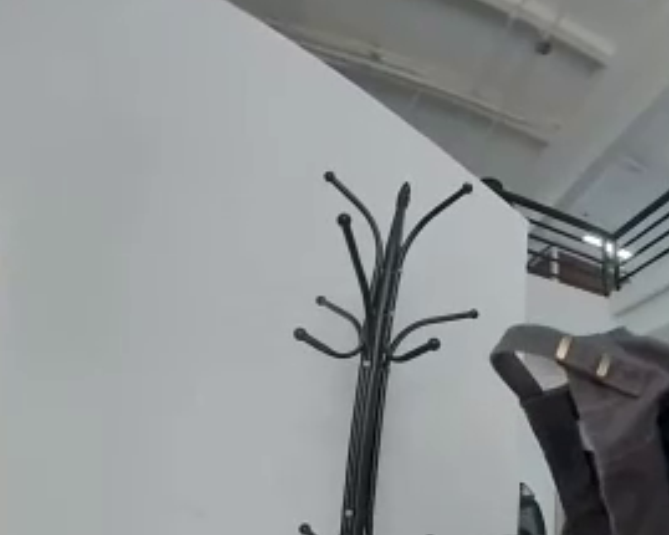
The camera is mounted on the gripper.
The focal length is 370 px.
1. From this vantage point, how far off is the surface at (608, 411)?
Roughly 16 centimeters.
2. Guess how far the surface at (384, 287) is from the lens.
Its depth is about 71 centimeters.
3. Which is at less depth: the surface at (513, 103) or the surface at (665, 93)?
The surface at (665, 93), by the look of it.
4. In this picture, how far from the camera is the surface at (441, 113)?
Maybe 559 centimeters.
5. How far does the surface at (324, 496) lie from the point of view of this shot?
About 80 centimeters.
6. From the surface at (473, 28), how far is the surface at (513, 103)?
Close to 123 centimeters.
